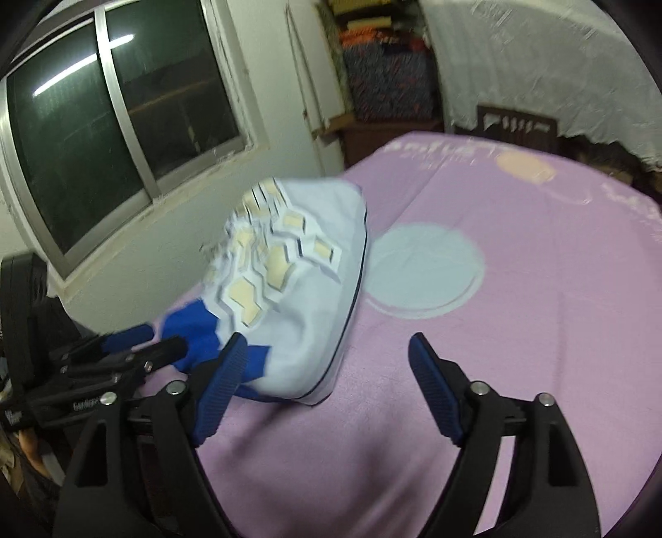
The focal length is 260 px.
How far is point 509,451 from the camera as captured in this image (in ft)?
0.382

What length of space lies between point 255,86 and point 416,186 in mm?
1056

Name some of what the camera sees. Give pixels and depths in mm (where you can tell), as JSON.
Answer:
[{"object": "garment", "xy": [298, 265], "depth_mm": 208}, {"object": "window", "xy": [104, 145]}, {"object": "table", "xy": [517, 311], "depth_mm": 207}]

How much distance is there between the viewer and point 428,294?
0.254 m

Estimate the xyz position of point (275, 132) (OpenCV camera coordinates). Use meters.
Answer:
(-0.271, -0.721, 1.167)

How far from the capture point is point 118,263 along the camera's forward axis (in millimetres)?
774

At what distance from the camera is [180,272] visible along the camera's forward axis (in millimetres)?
1012

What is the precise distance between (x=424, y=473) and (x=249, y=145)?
4.667 ft

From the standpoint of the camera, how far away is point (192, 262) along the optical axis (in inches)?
41.38

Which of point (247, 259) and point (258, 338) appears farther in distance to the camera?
point (247, 259)

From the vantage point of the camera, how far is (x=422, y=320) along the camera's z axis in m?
0.232

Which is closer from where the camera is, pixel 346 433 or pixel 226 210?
pixel 346 433

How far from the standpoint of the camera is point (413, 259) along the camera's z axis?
0.300 metres

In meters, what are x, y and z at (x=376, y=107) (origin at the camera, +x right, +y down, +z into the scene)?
(0.309, -1.024, 1.333)

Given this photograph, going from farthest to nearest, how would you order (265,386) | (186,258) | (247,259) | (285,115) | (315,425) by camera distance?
(285,115)
(186,258)
(247,259)
(315,425)
(265,386)

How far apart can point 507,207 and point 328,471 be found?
17.75 inches

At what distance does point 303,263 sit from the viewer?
0.684 ft

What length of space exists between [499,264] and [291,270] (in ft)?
0.813
